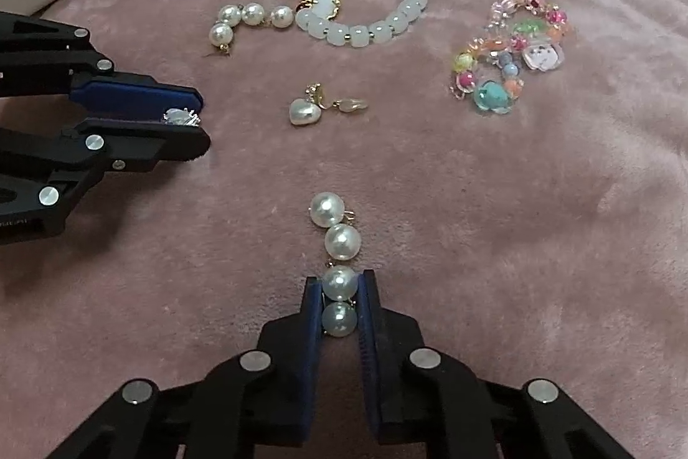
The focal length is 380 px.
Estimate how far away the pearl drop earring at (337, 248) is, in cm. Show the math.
Actual size ≈ 4.6 cm
Edge pixels: (331, 193), (347, 335)
Apparent size = √((347 − 331)² + (335 − 193)²) = 143 px
Depth = focal length × actual size / apparent size = 380 × 4.6 / 143 = 12.2 cm
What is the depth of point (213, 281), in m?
0.124
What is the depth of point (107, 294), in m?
0.124
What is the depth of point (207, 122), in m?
0.151
